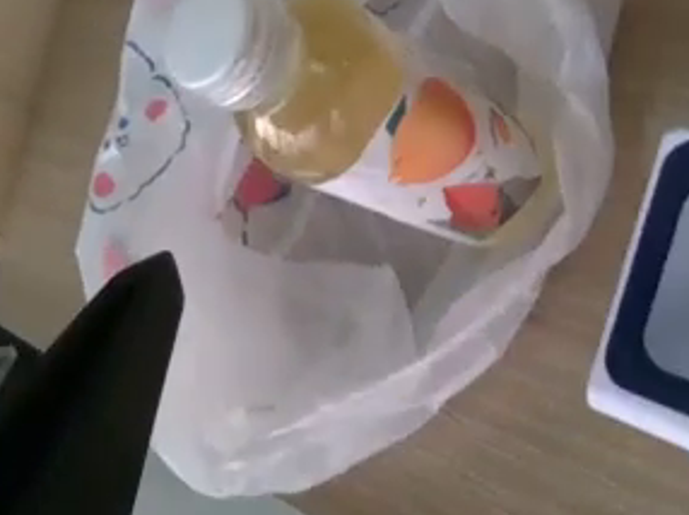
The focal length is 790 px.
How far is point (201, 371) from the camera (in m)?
0.378
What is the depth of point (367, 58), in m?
0.252
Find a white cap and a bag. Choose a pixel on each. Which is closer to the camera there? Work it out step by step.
White cap: pixel (230, 37), depth ≈ 22.7 cm
Bag: pixel (348, 318), depth ≈ 40.3 cm
Depths: 22.7 < 40.3
Closer: white cap
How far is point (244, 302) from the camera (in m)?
0.411
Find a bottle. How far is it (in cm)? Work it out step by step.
Position in the image: (369, 123)
Edge pixels: (317, 186), (405, 43)
Size in the image = √((405 − 317)² + (186 − 43)²) = 168 px
Actual size ≈ 5.7 cm
Distance from the camera = focal length × actual size / size in the image = 790 × 5.7 / 168 = 26.8 cm
